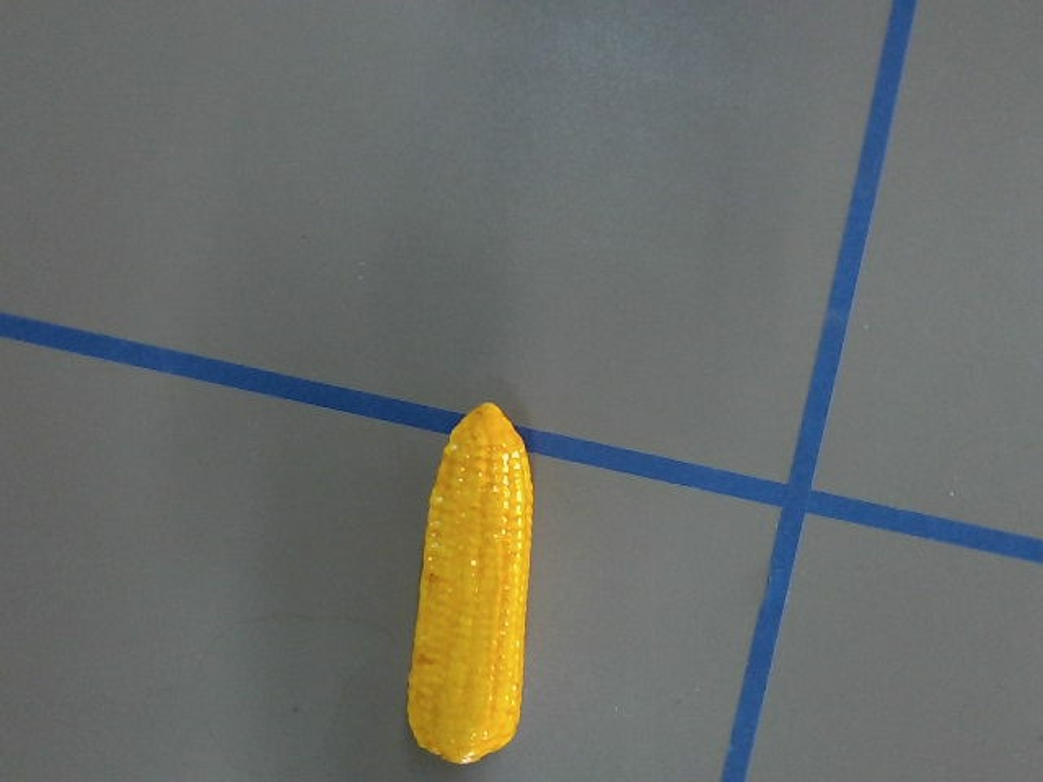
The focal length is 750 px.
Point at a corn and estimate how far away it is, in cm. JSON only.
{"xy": [468, 644], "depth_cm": 27.7}
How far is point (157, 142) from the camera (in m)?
0.311
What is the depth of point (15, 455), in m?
0.313
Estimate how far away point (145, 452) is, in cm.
31.4
